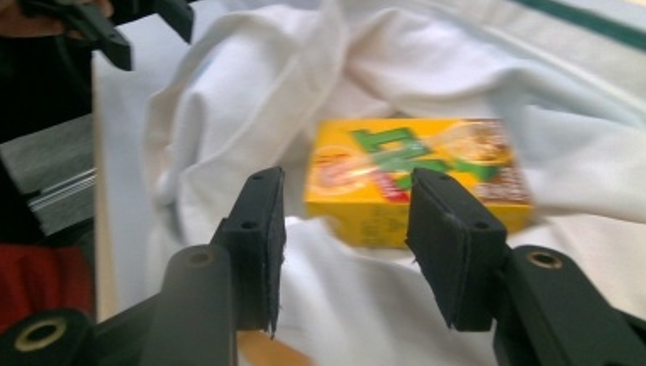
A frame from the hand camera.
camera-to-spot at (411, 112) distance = 256mm.
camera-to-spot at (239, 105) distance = 218mm.
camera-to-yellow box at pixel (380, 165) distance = 190mm.
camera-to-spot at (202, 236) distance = 205mm.
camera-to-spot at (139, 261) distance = 226mm.
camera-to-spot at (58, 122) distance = 1290mm.
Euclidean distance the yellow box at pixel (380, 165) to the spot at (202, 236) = 105mm.
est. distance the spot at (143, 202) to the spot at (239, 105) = 107mm.
